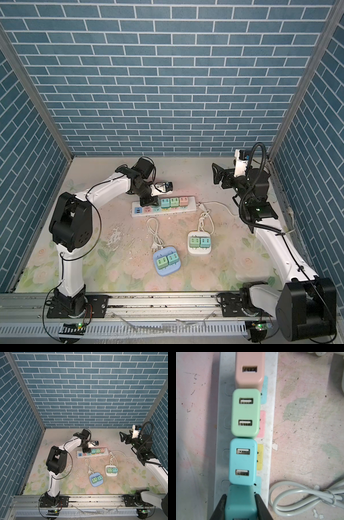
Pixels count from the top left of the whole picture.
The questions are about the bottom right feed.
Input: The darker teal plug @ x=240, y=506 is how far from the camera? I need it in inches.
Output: 2.8 in
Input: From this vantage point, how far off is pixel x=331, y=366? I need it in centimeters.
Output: 17.8 cm
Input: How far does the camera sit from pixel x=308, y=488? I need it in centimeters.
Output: 16.4 cm
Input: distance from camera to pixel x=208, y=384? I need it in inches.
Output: 5.9 in
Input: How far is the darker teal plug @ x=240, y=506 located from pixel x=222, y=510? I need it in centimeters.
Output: 1.4 cm
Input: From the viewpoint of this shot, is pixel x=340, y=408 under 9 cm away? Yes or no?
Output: no
